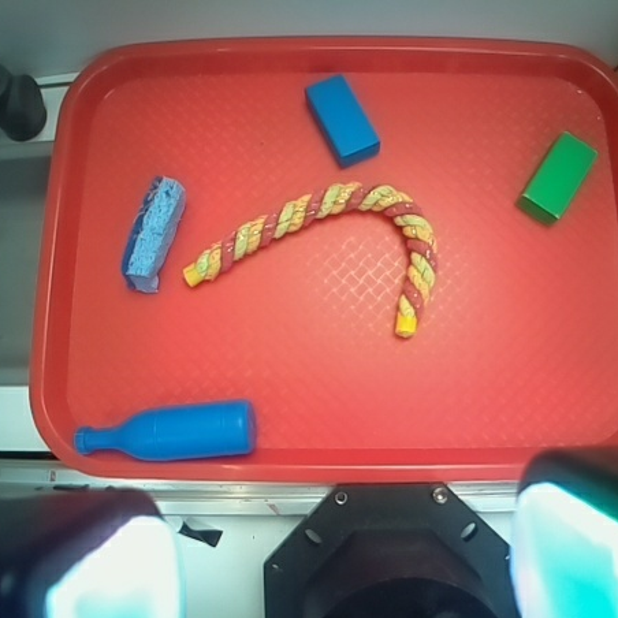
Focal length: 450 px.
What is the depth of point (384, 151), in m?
0.303
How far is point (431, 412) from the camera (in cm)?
28.4
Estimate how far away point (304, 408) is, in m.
0.282
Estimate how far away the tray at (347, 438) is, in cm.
29.7
